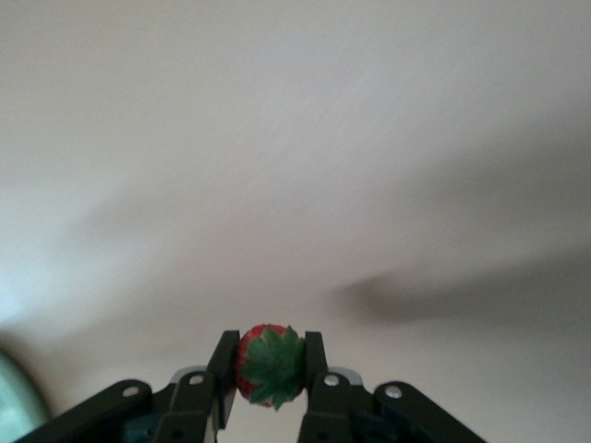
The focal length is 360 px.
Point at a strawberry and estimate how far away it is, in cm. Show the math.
Pixel: (270, 364)
Opposite edges: (267, 406), (273, 325)
Span in pixels = √((273 - 267)² + (406 - 325)²) = 81 px
Actual span ≈ 3.1 cm
Depth = focal length · actual span / span in pixels = 360 · 3.1 / 81 = 13.8 cm
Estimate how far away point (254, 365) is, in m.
0.139
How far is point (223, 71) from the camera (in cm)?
22.2
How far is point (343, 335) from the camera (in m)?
0.232
